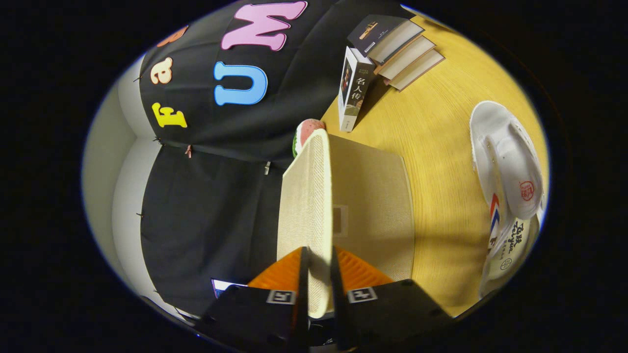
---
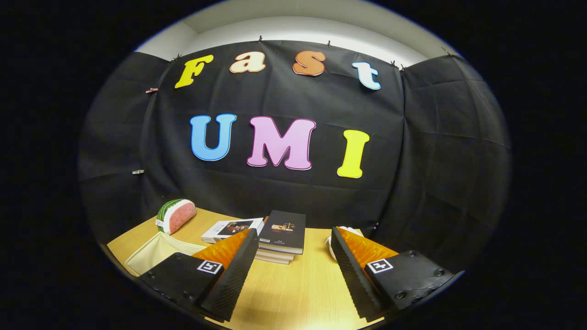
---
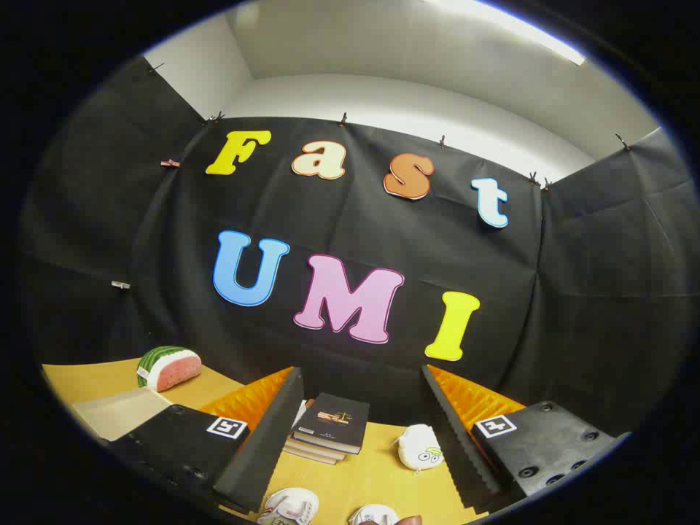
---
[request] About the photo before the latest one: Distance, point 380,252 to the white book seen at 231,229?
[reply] 59.3 cm
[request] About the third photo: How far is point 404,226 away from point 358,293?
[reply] 33.7 cm
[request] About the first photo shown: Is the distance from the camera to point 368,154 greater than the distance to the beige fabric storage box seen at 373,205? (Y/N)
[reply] Y
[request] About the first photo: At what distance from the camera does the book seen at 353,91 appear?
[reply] 30.2 cm
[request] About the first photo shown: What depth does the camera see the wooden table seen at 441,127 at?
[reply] 18.9 cm
